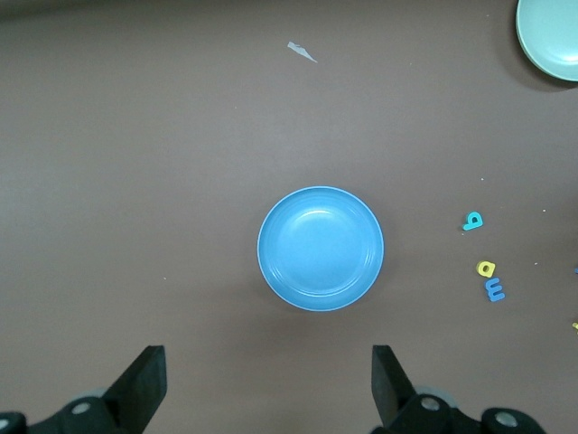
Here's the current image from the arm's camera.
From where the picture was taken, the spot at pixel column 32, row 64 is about 561 millimeters away.
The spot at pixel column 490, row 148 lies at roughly 555 millimeters from the camera.
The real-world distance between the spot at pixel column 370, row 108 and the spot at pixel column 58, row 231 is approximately 552 millimeters.
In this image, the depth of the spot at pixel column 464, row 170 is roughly 558 millimeters.
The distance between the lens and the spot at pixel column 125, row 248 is 580 millimeters.
